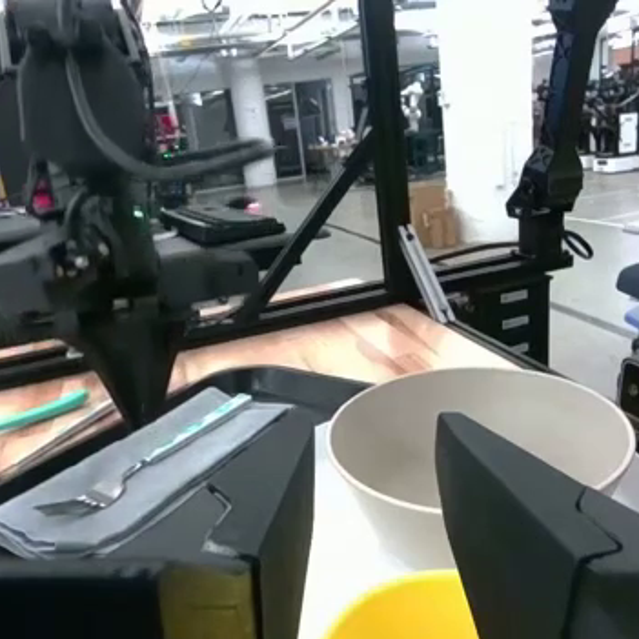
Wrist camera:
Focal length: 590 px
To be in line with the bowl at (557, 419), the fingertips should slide 14 centimeters right.
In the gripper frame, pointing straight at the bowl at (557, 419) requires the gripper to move down.
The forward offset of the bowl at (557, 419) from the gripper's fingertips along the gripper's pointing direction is 24 centimeters.
